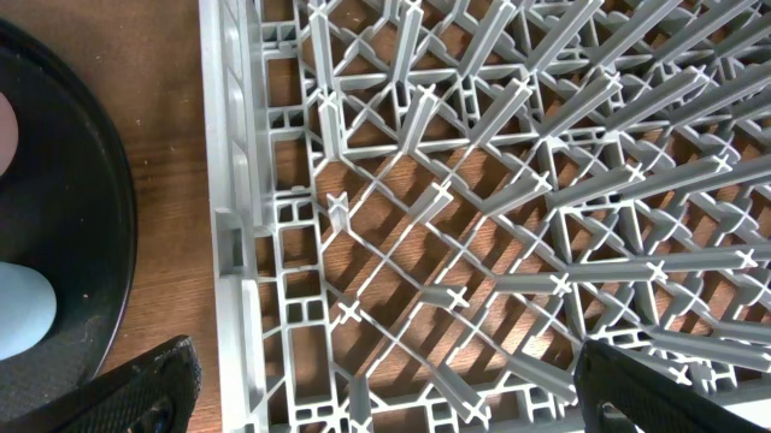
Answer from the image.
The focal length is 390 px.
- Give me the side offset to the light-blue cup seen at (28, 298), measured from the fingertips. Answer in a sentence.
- The lateral shift required before the jaws line up with the light-blue cup seen at (28, 298) is 21.6 cm to the left.
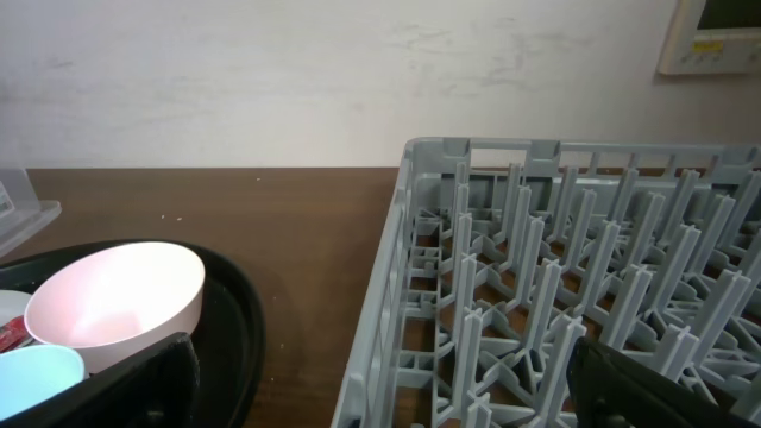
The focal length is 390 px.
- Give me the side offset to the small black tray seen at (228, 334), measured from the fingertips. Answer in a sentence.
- The lateral shift required before the jaws line up with the small black tray seen at (228, 334) is 12.6 cm to the left.
